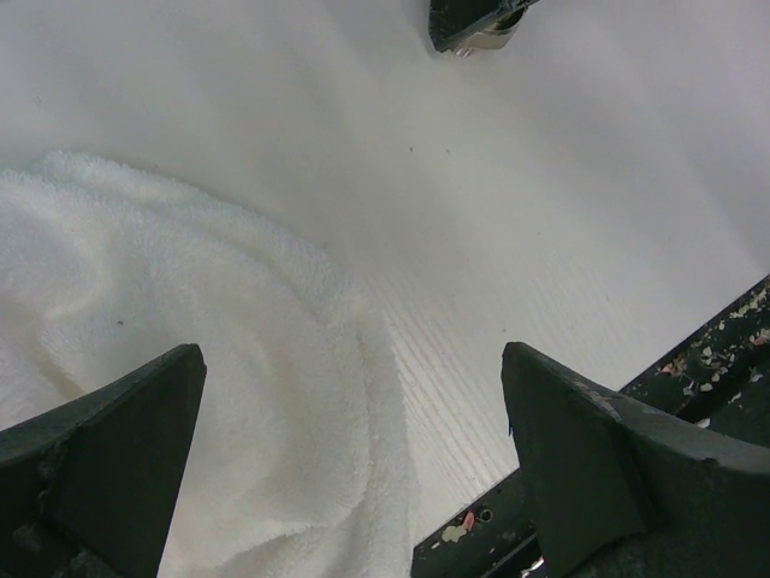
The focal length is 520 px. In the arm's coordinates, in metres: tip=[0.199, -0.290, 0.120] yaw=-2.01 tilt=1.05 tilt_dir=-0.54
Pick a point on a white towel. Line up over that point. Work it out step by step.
White towel: at (33, 277)
Going straight down, the gripper lands at: (330, 360)
Error right in the image ~ -0.098 m
Error up in the image ~ 0.026 m
Image right, in the arm's axes = (cos(yaw), sin(yaw)) = (cos(-2.01), sin(-2.01)) = (-0.425, -0.905)
Image up, in the arm's axes = (-sin(yaw), cos(yaw)) = (0.905, -0.425)
Move = error right * image right + error up * image up = -0.098 * (-0.425, -0.905) + 0.026 * (0.905, -0.425) = (0.065, 0.078) m
New position = tip + move = (0.199, -0.290) + (0.065, 0.078) = (0.264, -0.212) m
Distance to move = sqrt(0.065**2 + 0.078**2) = 0.102 m
Lined up to begin with (within 0.02 m)? 0.102 >= 0.02, so no
